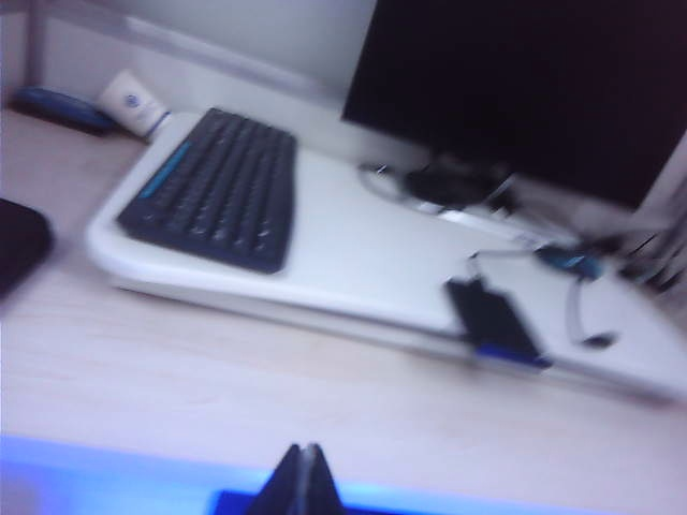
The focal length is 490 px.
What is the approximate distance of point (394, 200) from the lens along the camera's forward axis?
752 millimetres

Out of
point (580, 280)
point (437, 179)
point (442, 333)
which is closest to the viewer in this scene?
point (442, 333)

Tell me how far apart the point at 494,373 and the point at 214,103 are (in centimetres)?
62.4

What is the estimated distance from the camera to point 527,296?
2.014 feet

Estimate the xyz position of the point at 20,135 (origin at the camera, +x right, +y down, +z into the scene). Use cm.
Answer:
(-41.6, -15.4, 61.2)

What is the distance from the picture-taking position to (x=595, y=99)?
2.489 ft

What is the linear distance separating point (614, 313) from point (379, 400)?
41.1 cm

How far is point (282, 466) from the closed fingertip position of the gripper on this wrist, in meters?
0.01

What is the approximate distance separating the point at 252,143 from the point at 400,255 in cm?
27.0

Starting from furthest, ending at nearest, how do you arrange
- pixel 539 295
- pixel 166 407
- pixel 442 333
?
pixel 539 295
pixel 442 333
pixel 166 407

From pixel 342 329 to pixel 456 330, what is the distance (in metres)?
0.12

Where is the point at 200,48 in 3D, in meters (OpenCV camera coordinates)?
(-0.246, -0.340, 0.792)

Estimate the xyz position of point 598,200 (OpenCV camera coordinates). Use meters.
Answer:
(0.422, -0.101, 0.841)

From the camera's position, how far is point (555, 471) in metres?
0.45

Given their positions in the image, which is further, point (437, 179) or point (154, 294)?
point (437, 179)

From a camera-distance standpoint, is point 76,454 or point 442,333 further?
point 442,333

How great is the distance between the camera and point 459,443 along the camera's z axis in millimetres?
434

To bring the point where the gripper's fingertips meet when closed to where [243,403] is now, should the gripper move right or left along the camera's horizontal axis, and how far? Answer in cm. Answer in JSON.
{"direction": "left", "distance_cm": 7.6}

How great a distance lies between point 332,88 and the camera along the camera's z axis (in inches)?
33.47

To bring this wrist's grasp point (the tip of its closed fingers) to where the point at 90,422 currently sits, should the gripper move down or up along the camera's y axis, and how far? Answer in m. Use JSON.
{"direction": "down", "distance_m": 0.070}

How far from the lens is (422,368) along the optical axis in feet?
1.66

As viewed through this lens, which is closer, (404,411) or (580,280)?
(404,411)

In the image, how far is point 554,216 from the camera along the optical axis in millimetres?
961

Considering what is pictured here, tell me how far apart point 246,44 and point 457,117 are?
368 millimetres

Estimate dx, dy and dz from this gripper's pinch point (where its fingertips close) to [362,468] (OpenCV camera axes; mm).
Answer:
(17, 122, 278)

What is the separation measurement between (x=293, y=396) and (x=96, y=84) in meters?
0.64

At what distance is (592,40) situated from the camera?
28.27 inches
